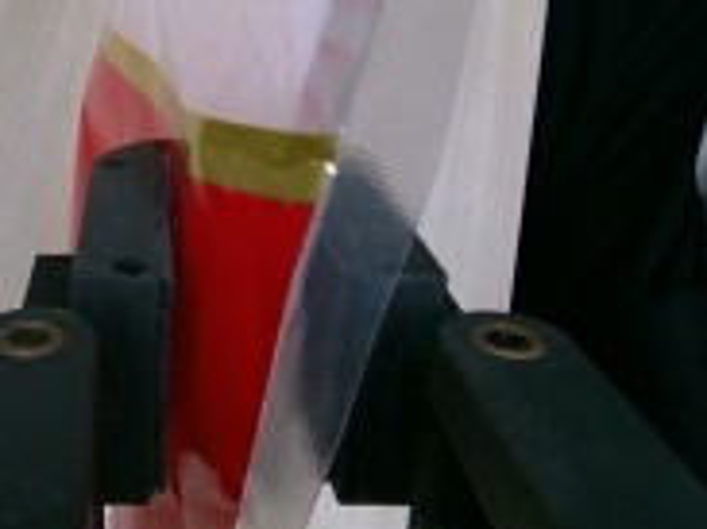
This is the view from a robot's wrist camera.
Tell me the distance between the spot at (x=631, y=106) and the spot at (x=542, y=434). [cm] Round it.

Just about 36 cm.

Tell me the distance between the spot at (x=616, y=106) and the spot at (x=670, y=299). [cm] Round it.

Just about 10 cm.

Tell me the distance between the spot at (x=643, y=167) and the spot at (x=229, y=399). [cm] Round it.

Just about 34 cm.

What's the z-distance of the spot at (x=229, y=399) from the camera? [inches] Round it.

4 in, roughly.

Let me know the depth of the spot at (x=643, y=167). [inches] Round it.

Close to 16 in.

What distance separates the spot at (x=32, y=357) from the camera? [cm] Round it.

Around 7 cm.

